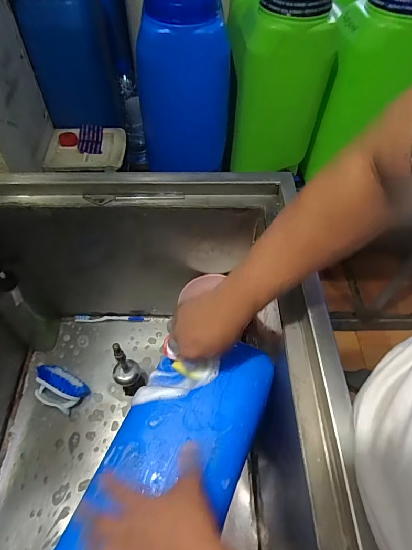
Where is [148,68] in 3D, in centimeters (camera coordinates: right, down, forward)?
(-11.3, -40.2, 67.8)

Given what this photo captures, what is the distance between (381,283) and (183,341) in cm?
146.7

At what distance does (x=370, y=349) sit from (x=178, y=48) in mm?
1306

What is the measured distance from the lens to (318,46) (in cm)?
62.3

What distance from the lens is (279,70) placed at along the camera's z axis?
0.673 meters

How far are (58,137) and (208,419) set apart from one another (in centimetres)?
70.9

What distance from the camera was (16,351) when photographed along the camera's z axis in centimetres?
80.5

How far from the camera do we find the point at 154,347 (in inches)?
34.23

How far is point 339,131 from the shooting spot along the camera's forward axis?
2.765ft

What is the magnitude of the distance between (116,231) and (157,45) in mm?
335

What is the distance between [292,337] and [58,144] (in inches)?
26.97

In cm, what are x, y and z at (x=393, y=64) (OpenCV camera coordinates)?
(36.9, -41.2, 68.3)

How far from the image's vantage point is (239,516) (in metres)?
0.666

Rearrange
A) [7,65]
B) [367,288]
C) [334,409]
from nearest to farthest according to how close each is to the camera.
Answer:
[334,409] < [7,65] < [367,288]

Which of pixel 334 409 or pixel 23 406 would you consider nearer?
pixel 334 409

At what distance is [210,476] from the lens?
411mm

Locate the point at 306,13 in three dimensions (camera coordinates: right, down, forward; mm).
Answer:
(169, -439, 585)

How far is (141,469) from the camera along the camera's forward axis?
40.9cm

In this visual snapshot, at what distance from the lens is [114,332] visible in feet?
2.932

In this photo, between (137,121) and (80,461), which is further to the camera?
(137,121)

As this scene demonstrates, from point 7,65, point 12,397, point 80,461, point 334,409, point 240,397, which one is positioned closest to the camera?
point 334,409

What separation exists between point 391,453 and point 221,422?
21.0 cm

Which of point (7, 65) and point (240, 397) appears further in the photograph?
point (7, 65)
